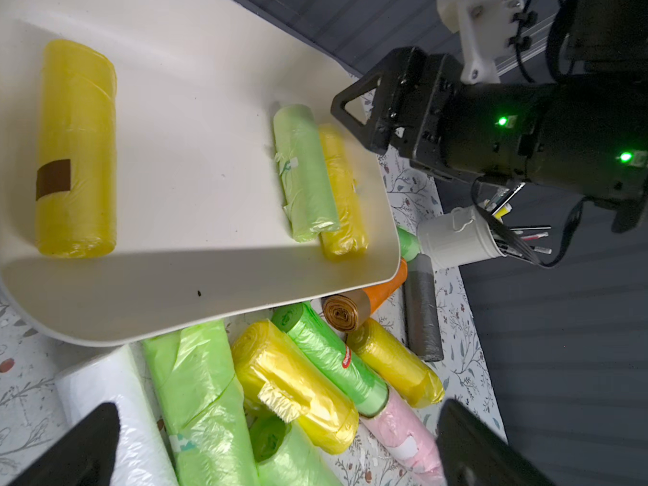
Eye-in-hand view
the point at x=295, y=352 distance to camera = 0.275 metres
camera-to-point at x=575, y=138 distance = 0.188 metres
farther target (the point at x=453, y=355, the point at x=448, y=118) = the point at x=453, y=355
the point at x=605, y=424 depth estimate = 0.637 metres
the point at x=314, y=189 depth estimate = 0.340 metres
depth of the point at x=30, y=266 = 0.177 metres
